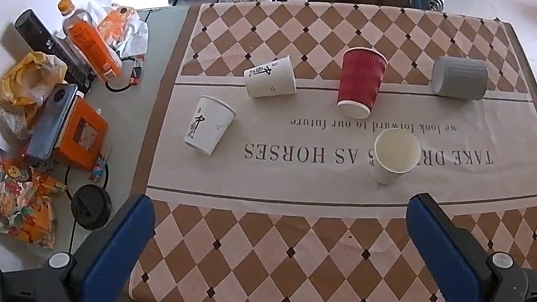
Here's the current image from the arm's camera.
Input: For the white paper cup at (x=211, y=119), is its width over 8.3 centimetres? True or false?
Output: False
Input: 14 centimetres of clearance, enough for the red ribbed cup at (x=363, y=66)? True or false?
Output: True
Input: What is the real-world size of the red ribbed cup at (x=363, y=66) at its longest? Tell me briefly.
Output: Probably 13.2 centimetres.
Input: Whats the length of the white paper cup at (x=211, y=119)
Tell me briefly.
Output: Approximately 9.3 centimetres.
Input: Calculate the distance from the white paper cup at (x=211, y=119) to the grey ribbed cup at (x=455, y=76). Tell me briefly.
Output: About 46.5 centimetres.
